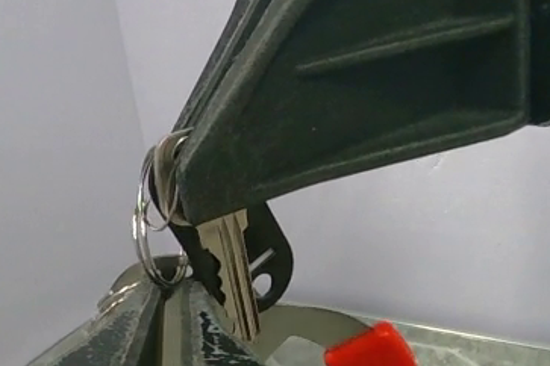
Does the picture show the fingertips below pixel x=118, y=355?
No.
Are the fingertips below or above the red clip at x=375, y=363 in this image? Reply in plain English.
The fingertips appear above the red clip at x=375, y=363 in the image.
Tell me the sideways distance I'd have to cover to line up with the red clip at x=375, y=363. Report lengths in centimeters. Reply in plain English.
Maybe 4.5cm right.
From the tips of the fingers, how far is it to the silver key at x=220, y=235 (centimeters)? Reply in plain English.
Approximately 2.7cm.
